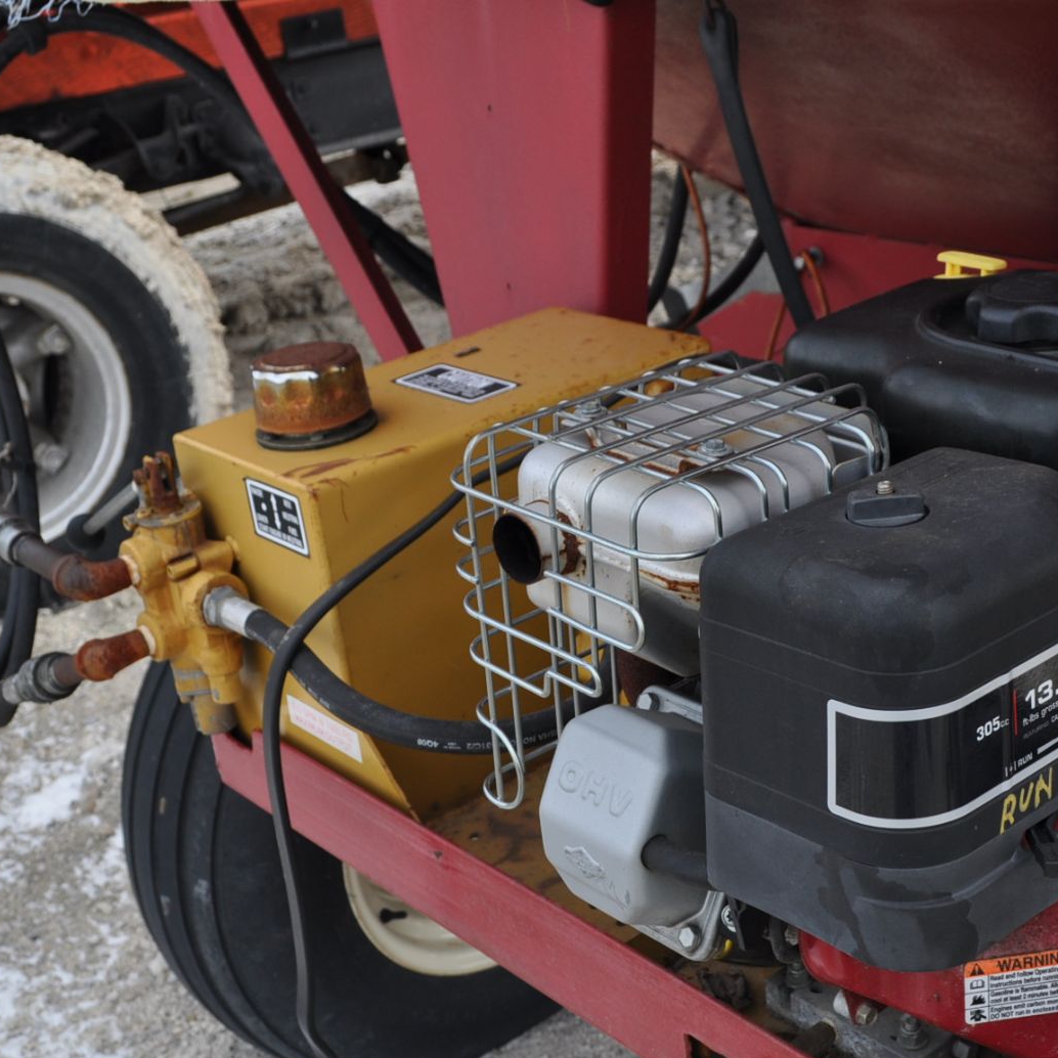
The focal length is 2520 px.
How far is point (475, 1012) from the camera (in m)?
1.607
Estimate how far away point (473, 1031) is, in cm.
161.4
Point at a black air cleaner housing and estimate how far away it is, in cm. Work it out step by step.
Location: (899, 712)
Edge pixels: (876, 963), (931, 452)
Size in the image = √((931 - 876)² + (963 - 452)²) = 514 px
Real size ≈ 20.2 cm
Distance = focal length × real size / size in the image = 2520 × 20.2 / 514 = 99.0 cm
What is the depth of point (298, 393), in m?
1.243
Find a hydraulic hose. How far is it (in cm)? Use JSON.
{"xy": [4, 417], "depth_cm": 149.3}
